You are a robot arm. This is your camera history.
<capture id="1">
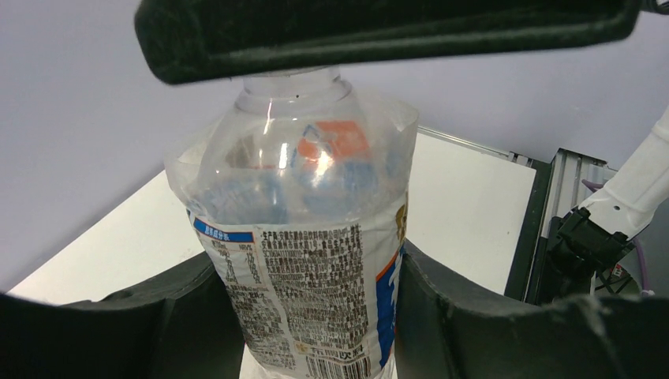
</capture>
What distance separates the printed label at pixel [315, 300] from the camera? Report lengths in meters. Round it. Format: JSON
{"answer_m": 0.09}
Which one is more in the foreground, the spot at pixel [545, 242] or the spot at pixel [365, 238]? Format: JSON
{"answer": "spot at pixel [365, 238]"}
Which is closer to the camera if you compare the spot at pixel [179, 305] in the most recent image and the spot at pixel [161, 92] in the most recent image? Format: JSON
{"answer": "spot at pixel [179, 305] in the most recent image"}
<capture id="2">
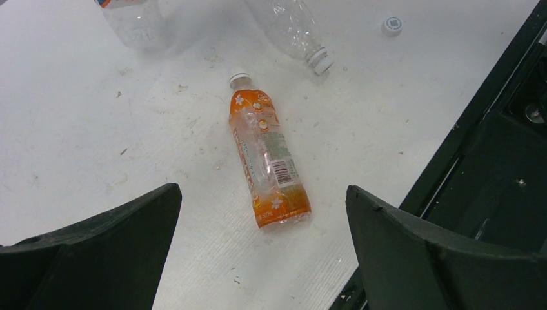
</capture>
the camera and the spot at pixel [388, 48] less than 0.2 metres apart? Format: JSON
{"answer": false}
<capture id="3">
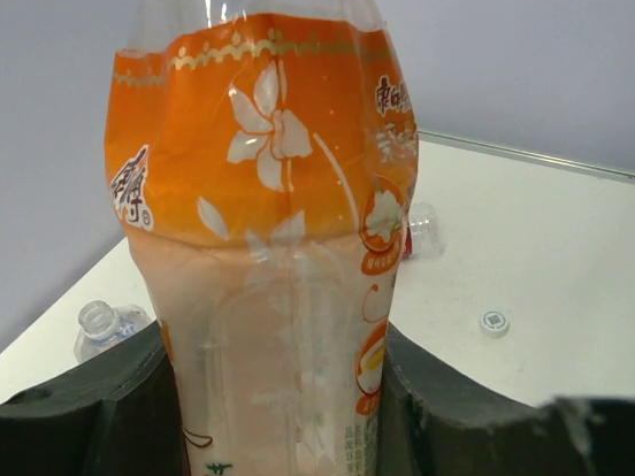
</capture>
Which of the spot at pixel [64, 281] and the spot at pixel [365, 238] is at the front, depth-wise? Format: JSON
{"answer": "spot at pixel [365, 238]"}
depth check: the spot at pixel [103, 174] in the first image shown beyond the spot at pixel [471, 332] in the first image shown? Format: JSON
{"answer": true}
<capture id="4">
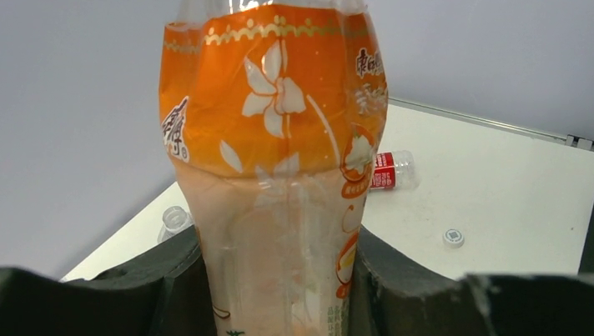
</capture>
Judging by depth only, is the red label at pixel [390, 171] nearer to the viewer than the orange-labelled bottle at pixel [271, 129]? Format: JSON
{"answer": false}
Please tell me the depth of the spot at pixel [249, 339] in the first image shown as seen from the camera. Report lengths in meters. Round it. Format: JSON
{"answer_m": 0.10}
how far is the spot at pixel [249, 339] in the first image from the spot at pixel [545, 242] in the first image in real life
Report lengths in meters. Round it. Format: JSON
{"answer_m": 0.62}
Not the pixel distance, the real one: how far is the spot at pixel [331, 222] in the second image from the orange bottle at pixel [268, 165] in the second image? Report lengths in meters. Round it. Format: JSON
{"answer_m": 0.12}
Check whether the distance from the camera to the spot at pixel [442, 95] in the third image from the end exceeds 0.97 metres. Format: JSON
{"answer": false}
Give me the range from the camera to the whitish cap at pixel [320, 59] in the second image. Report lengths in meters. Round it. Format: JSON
{"answer_m": 0.40}
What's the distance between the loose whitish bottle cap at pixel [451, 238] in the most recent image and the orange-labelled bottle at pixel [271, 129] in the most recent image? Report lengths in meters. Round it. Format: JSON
{"answer_m": 0.57}
